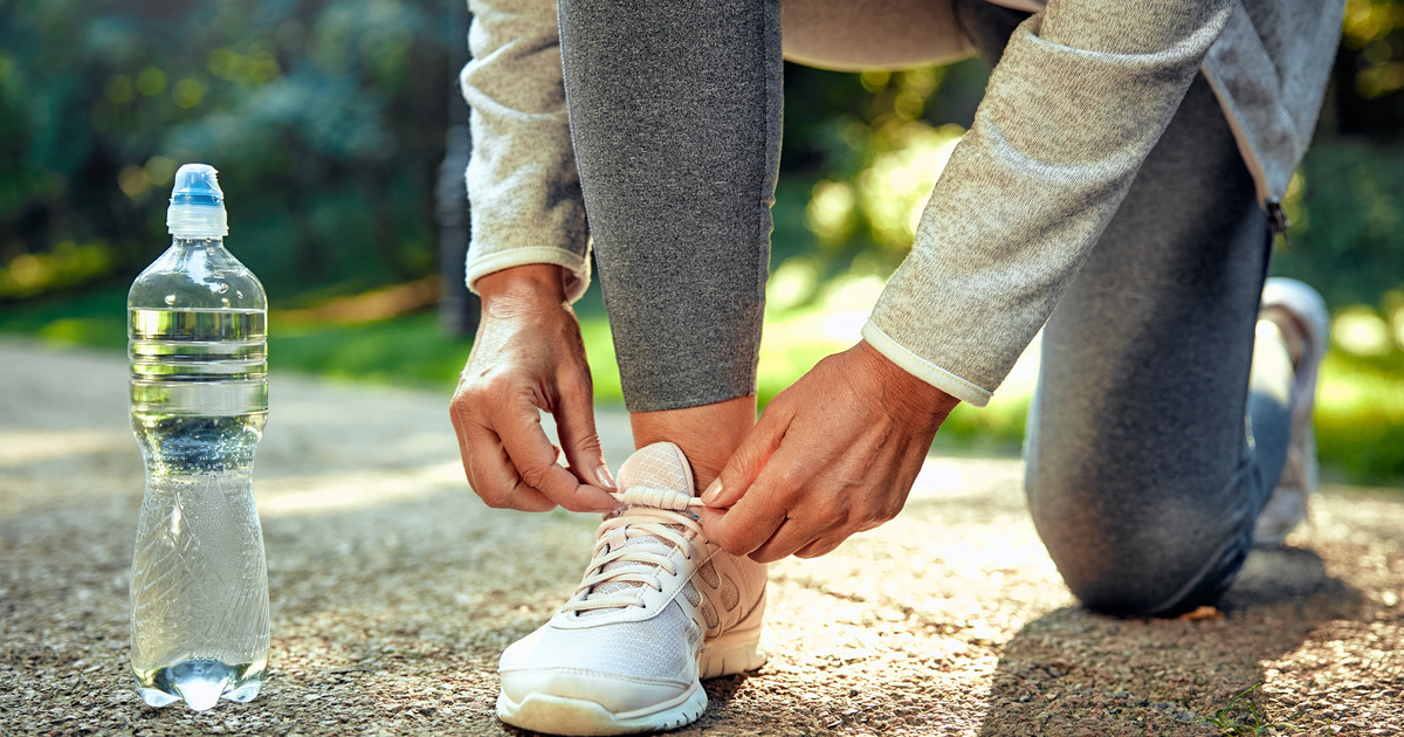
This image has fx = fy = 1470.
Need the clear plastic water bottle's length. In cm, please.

26.2 centimeters

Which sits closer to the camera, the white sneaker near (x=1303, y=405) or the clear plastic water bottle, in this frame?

the clear plastic water bottle

